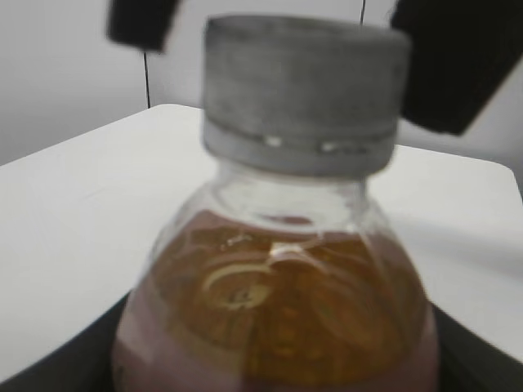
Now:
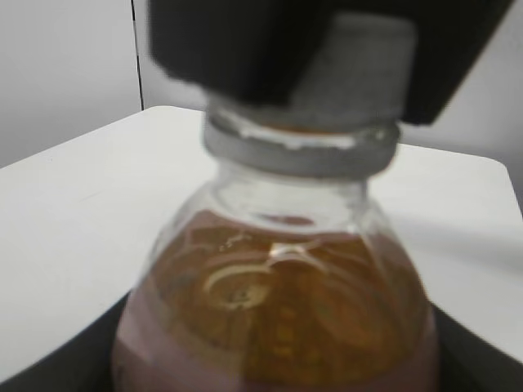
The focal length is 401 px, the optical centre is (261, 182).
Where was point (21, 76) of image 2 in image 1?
[27, 72]
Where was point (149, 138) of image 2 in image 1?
[153, 136]
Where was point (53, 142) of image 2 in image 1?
[58, 139]
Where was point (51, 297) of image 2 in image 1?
[52, 293]
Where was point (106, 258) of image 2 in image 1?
[107, 255]
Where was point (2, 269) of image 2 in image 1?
[4, 265]
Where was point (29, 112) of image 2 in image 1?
[35, 108]
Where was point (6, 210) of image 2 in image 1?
[9, 205]
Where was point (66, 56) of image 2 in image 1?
[72, 54]
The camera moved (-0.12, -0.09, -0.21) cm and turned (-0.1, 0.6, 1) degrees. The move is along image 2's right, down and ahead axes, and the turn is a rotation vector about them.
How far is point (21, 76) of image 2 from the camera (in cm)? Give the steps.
Match in image 1: (27, 72)
Lens distortion: small
Corrected for the turn = (27, 72) rotated by (0.1, -0.6, -1) degrees = (19, 75)
Parallax in x = 19 - 21 = -2 px, too small to triangulate
Depth ≈ 58.6 cm
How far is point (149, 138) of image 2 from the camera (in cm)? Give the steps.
Match in image 1: (153, 136)
Lens distortion: small
Corrected for the turn = (153, 136) rotated by (0.1, -0.6, -1) degrees = (148, 137)
Parallax in x = 148 - 149 = -1 px, too small to triangulate
Depth ≈ 60.4 cm
